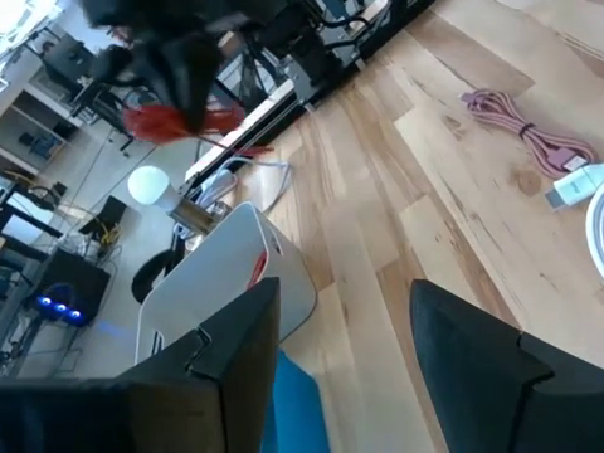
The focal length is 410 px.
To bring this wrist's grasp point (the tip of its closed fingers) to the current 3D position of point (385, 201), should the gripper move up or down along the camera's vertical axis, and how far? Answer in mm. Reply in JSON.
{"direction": "up", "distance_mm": 47}

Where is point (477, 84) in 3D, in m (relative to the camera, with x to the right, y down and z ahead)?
(0.194, -0.157, 0.442)

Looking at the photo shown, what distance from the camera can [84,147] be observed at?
532.6 centimetres

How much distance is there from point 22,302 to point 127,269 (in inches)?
31.26

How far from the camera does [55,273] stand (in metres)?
3.33

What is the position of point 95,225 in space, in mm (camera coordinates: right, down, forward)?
(-2153, -6, 4310)

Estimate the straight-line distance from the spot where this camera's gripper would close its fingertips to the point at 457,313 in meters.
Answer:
0.03

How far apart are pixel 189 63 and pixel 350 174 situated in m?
0.23

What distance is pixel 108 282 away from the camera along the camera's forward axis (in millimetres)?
3627

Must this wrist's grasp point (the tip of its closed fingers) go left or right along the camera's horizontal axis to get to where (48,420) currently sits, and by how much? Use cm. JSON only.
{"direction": "left", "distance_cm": 3.6}

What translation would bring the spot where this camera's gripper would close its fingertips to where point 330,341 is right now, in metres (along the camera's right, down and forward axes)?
(0.013, 0.089, 0.275)

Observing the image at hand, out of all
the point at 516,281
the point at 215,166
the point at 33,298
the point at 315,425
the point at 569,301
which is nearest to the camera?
the point at 569,301

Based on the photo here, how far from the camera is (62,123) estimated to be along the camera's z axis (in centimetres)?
516.8

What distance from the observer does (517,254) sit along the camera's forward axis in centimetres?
30.2

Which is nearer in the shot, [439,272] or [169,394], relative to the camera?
[169,394]

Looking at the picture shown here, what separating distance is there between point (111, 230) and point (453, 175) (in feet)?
14.90

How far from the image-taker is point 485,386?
0.07 meters

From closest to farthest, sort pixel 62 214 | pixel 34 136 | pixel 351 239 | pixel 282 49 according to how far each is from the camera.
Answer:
pixel 351 239
pixel 282 49
pixel 62 214
pixel 34 136

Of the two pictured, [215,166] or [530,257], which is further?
[215,166]

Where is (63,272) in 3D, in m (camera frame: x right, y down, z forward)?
(-1.947, 0.376, 3.381)

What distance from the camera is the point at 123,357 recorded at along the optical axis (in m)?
2.67

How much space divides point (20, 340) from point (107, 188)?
91.84 inches

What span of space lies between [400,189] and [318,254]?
11.8 cm

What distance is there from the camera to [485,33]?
0.49 metres

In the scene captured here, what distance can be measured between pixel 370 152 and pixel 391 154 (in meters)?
0.04

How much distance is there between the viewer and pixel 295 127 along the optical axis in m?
0.71
